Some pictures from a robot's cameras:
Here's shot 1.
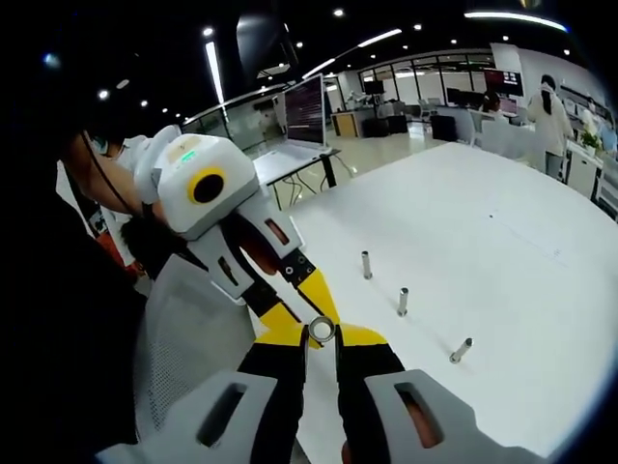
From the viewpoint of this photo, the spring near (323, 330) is 5.4 inches away.
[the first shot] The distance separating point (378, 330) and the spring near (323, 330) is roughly 6.9 inches.
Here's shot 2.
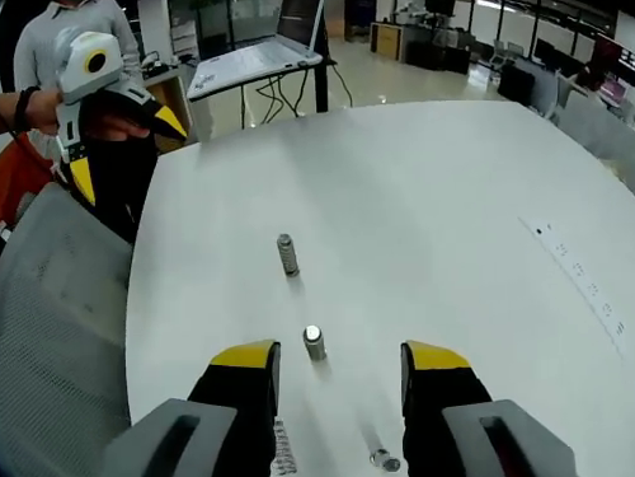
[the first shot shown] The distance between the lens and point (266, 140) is 215.7 inches.
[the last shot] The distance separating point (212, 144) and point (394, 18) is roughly 217.5 inches.
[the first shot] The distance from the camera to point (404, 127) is 167.6 inches.
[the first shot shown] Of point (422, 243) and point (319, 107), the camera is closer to point (422, 243).
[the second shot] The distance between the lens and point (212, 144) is 20.7 inches.
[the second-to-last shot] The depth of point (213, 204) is 4.8 inches.
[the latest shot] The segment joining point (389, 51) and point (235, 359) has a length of 211.1 inches.
